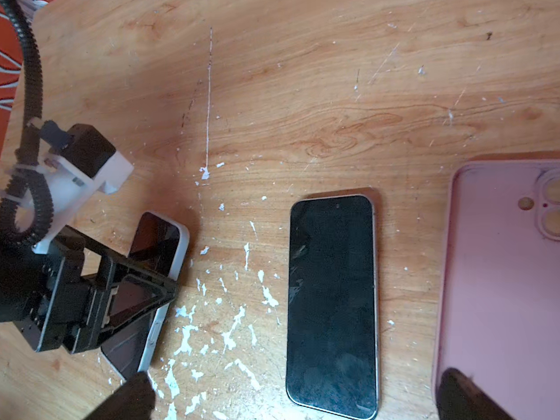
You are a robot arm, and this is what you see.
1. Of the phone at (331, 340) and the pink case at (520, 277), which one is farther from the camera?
the phone
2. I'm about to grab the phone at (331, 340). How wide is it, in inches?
roughly 2.7 inches
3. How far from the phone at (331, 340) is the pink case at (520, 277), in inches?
roughly 5.0 inches
